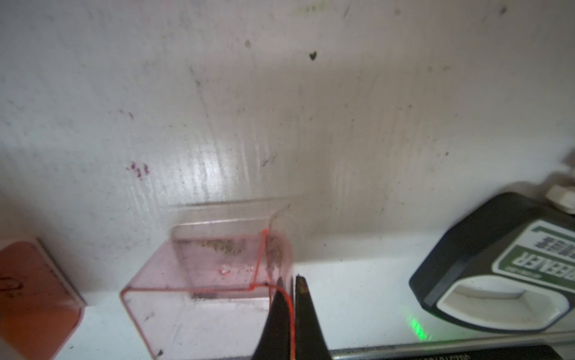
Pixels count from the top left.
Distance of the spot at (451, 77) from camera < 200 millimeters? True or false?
true

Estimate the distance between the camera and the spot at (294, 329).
about 74 millimeters

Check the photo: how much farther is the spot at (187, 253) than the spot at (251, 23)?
about 25 millimeters

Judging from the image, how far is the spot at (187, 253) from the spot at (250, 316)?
about 57 millimeters

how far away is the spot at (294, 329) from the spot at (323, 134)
about 72 millimeters

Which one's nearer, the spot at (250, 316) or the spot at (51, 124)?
the spot at (51, 124)

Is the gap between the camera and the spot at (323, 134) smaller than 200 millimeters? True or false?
true

